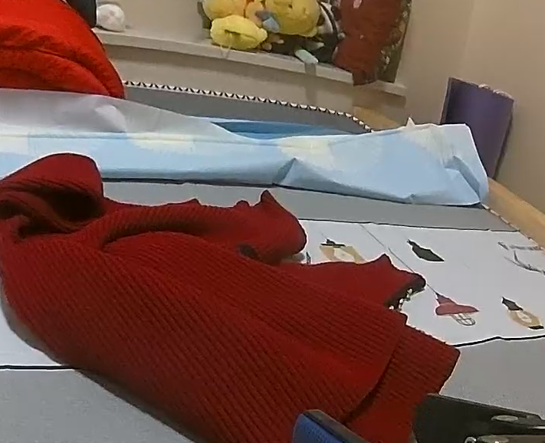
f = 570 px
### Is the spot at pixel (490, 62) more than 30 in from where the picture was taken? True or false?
True.

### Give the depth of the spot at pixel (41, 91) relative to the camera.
Approximately 34.9 in.

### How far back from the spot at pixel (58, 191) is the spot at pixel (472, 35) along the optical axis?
Approximately 44.6 in.

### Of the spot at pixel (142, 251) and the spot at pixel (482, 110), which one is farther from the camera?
The spot at pixel (482, 110).

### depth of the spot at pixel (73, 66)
Approximately 35.2 in.

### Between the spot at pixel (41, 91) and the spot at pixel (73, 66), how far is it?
Approximately 2.7 in.

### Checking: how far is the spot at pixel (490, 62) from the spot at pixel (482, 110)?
Approximately 9.4 in.

